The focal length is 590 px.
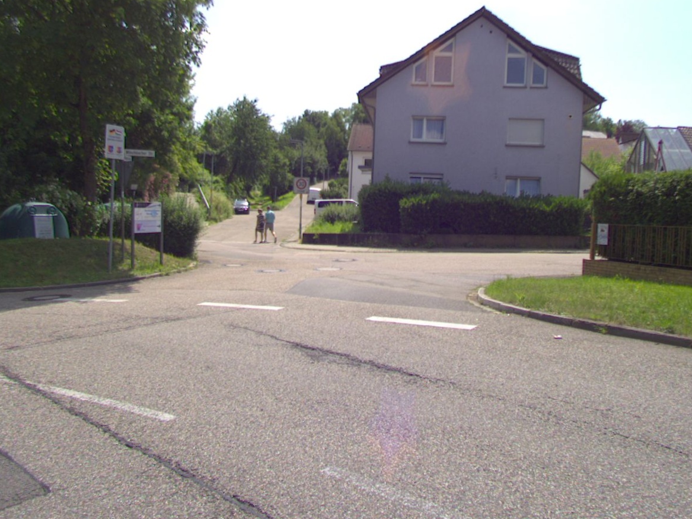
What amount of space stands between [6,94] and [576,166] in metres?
24.1

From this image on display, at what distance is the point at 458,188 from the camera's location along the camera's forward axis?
95.8 ft

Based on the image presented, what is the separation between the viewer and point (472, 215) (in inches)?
957

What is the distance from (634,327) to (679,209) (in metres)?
5.17

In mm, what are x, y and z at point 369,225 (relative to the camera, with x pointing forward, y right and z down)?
(26680, 1048, -1484)

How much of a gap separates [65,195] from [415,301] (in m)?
16.3

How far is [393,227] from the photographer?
2654 cm

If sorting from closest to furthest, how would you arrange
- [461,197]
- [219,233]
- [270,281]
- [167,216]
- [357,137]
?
[270,281]
[167,216]
[461,197]
[219,233]
[357,137]

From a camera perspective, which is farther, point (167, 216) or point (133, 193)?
point (133, 193)

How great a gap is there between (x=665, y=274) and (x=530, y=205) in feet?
45.3

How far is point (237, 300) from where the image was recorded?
10.2 metres

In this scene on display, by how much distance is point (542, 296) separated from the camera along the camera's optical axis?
351 inches

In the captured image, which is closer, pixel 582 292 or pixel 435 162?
pixel 582 292

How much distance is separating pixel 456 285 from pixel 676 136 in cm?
3785

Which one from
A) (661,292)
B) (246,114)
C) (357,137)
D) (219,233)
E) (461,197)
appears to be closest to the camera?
(661,292)

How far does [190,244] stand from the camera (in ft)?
61.1

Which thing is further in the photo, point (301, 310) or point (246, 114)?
point (246, 114)

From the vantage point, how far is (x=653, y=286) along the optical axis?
955 centimetres

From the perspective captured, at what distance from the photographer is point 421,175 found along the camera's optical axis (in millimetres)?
29446

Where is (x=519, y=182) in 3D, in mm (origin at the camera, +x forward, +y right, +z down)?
(29125, 8613, -3729)

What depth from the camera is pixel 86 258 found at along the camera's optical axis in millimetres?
14414

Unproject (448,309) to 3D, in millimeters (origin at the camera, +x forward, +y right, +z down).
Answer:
(9062, 1570, 734)

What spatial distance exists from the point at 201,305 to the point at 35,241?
6931 mm
